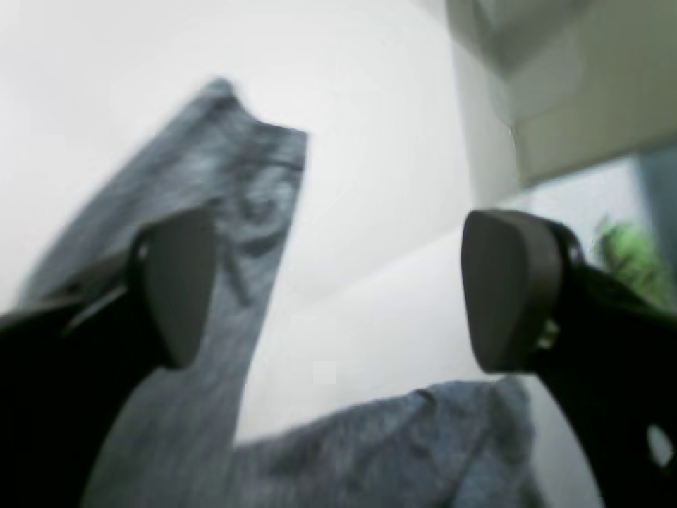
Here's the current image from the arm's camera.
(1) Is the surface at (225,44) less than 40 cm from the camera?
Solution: yes
